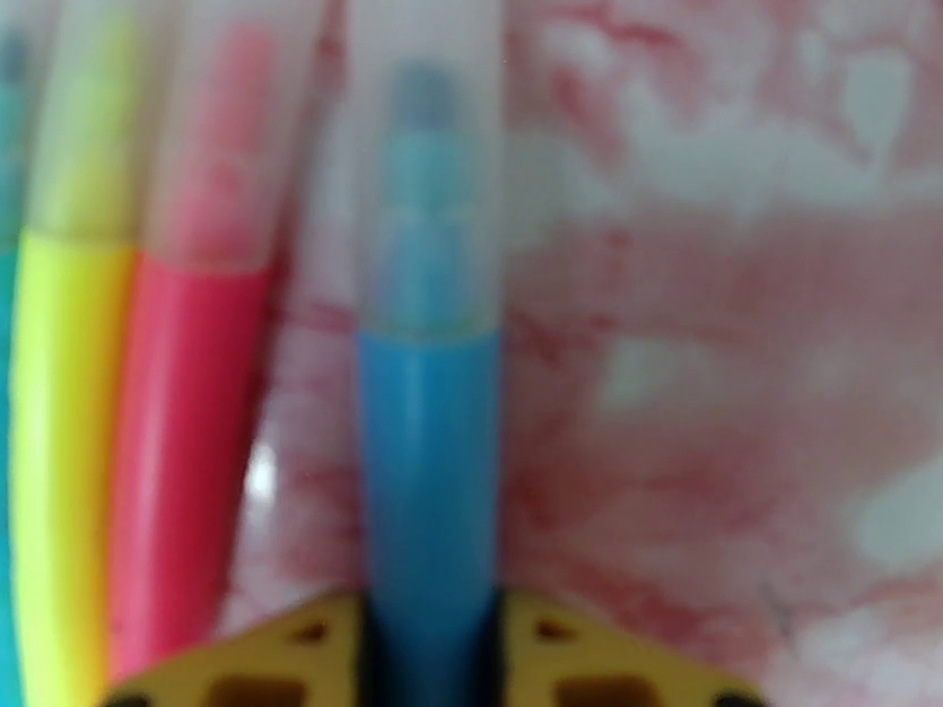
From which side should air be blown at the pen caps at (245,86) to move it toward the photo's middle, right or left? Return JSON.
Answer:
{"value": "left"}
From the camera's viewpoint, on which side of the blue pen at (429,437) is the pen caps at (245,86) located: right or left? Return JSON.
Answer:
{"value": "left"}
